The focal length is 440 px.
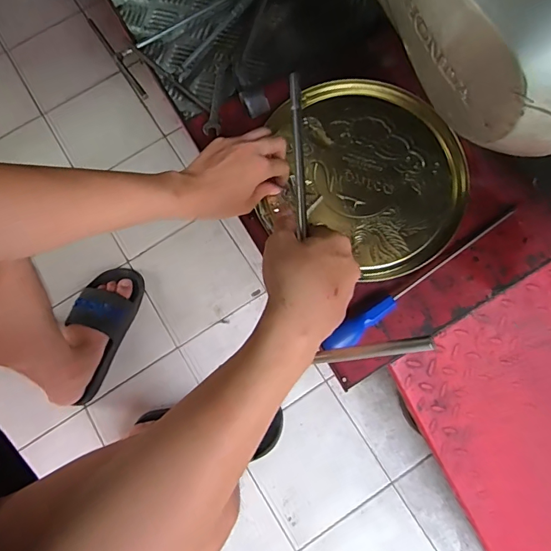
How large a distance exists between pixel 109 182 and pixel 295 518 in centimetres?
66.0

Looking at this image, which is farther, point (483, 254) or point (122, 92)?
point (122, 92)

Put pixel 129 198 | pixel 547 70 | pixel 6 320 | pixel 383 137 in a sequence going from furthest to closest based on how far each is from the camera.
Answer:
pixel 383 137 > pixel 6 320 > pixel 129 198 > pixel 547 70

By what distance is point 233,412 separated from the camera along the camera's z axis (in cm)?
26.8

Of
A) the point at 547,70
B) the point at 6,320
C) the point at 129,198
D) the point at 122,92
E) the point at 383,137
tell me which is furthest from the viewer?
the point at 122,92

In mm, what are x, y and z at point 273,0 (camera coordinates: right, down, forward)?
(-2, -390, 599)

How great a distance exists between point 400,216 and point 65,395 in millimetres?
611

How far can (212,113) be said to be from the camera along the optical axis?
1.812 ft

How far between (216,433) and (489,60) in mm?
278

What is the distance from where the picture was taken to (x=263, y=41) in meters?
0.599

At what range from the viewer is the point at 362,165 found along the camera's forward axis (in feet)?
1.804

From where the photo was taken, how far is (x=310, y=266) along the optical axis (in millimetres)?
306

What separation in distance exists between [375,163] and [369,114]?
0.229ft

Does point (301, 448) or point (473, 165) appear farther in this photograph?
point (301, 448)

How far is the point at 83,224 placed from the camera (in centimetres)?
36.4

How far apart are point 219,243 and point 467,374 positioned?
493 mm

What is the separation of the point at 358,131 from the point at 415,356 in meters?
0.342

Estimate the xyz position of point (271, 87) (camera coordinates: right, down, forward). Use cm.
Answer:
(-0.5, -25.4, 57.9)

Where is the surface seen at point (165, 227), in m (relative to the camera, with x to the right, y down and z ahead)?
(-0.220, -0.096, 0.859)

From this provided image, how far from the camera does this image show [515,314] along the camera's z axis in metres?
0.686

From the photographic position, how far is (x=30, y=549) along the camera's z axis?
0.861 ft

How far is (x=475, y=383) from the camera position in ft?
2.256

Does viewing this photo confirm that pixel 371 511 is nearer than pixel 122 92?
Yes
